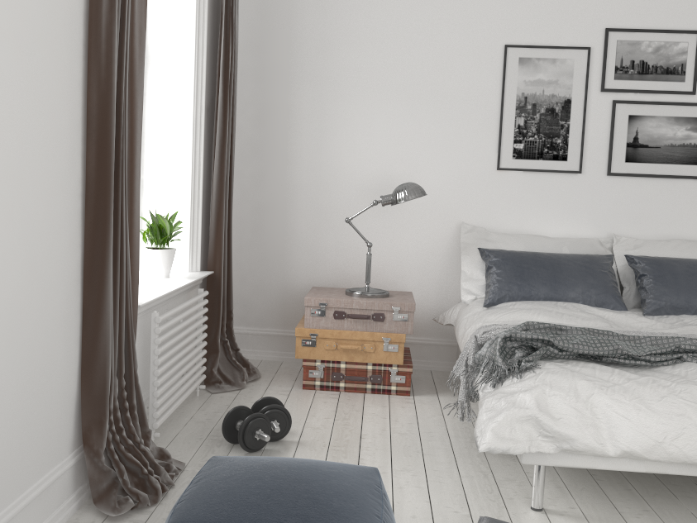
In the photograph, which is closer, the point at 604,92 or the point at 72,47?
the point at 72,47

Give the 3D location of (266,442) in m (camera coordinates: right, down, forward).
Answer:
(-0.37, 0.81, 3.29)

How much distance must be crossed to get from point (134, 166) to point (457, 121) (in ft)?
8.63

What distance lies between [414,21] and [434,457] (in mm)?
2870

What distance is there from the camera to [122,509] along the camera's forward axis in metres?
2.59

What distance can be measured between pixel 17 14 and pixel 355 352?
276 cm

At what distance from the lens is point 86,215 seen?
2.54 metres

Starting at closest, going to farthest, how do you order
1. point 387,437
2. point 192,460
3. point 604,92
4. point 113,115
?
point 113,115
point 192,460
point 387,437
point 604,92

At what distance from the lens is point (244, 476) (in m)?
1.94

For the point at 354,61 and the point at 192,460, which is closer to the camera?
the point at 192,460

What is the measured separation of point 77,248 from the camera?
2528mm

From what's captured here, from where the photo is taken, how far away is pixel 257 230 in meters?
4.98

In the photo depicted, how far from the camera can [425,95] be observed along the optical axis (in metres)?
4.85

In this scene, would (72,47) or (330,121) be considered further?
(330,121)

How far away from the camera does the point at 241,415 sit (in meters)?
3.36

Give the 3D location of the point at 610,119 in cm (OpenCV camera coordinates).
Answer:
(170, -92, 481)

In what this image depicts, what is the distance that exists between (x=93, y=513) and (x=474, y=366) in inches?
66.8

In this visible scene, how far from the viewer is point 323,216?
495 centimetres

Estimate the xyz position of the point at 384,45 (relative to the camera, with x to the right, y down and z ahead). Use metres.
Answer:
(0.24, -1.42, 4.83)

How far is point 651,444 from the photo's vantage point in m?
2.60

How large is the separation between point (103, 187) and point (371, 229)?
260 cm

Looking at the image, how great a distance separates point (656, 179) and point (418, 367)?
198 centimetres

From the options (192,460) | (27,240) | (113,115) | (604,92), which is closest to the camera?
(27,240)
